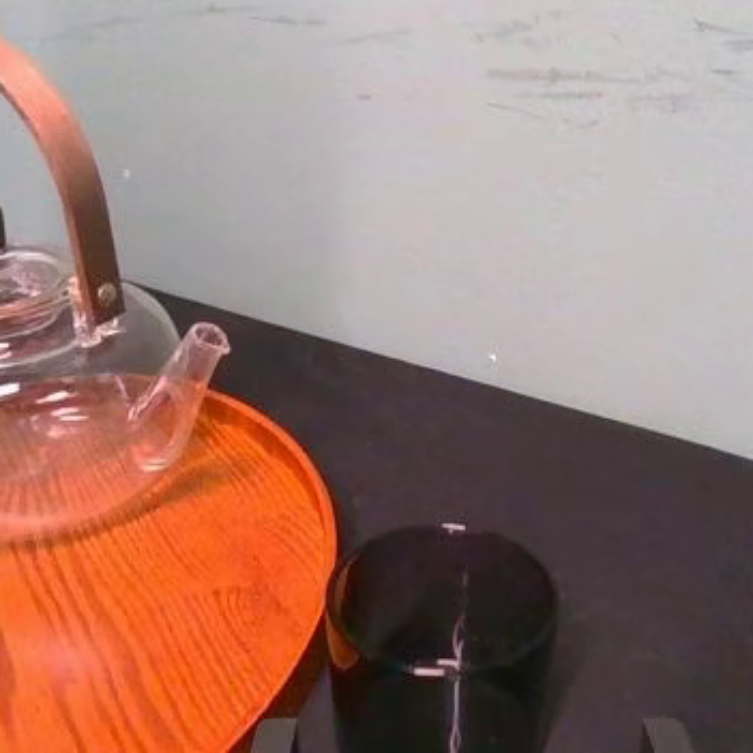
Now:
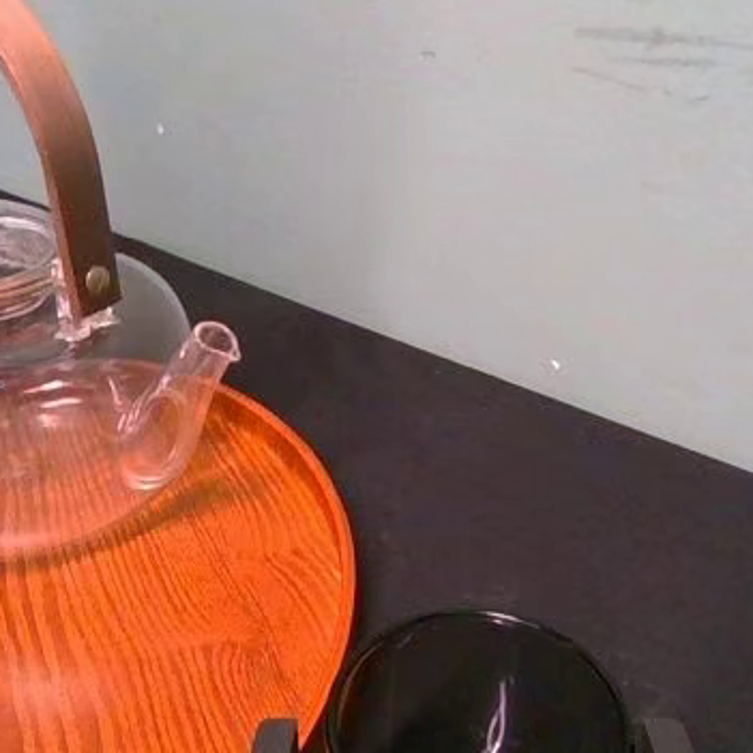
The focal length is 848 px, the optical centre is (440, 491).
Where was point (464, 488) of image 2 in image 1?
[421, 460]
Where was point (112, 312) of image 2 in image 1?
[118, 322]
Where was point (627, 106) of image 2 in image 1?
[535, 132]
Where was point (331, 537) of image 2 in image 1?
[312, 503]
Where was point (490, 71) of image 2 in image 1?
[418, 110]
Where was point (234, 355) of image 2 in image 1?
[225, 348]
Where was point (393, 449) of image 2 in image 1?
[357, 434]
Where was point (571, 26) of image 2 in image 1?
[483, 70]
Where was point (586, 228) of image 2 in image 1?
[509, 237]
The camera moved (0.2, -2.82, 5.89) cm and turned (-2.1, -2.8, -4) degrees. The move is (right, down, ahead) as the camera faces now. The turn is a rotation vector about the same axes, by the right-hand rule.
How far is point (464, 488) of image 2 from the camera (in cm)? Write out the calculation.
Same point in image 1: (421, 460)
Lens distortion: small
Corrected for the turn = (421, 460) rotated by (2.1, 2.8, 4) degrees = (466, 429)
Disparity in y = 429 − 488 = -59 px
Pixels from centre = 429 − 491 = -62 px
Depth = (focal length × move down − pixels from centre × move ahead) ÷ disparity = (848 × (-2.82) − (-62) × 5.89) ÷ (-59) = (-2391.36 − (-365.18)) ÷ (-59) = -2026.18 ÷ (-59) = 34.3 cm
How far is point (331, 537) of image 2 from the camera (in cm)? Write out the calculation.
Same point in image 1: (312, 503)
Lens distortion: small
Corrected for the turn = (312, 503) rotated by (2.1, 2.8, 4) degrees = (355, 464)
Disparity in y = 464 − 537 = -73 px
Pixels from centre = 464 − 491 = -27 px
Depth = (focal length × move down − pixels from centre × move ahead) ÷ disparity = (848 × (-2.82) − (-27) × 5.89) ÷ (-73) = (-2391.36 − (-159.03)) ÷ (-73) = -2232.33 ÷ (-73) = 30.6 cm
